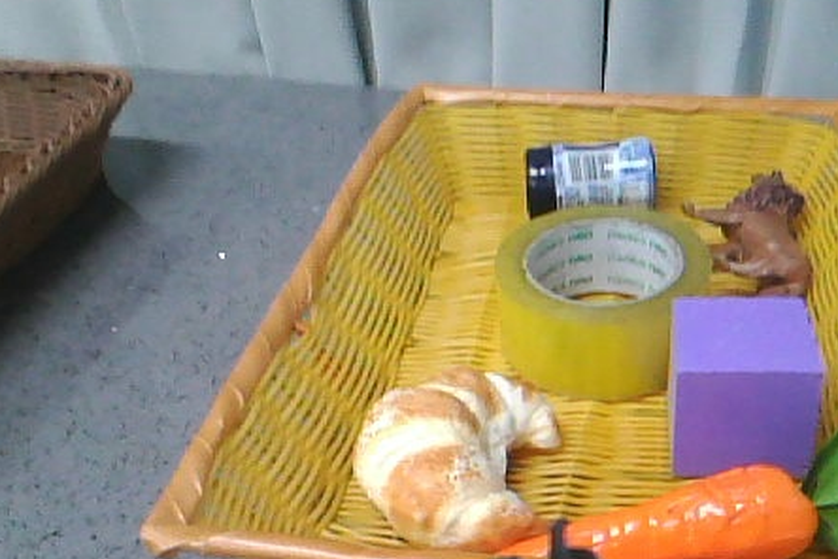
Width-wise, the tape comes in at eighty-four millimetres.
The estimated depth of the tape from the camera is five hundred nineteen millimetres.
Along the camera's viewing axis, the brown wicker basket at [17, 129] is six hundred forty-four millimetres out.
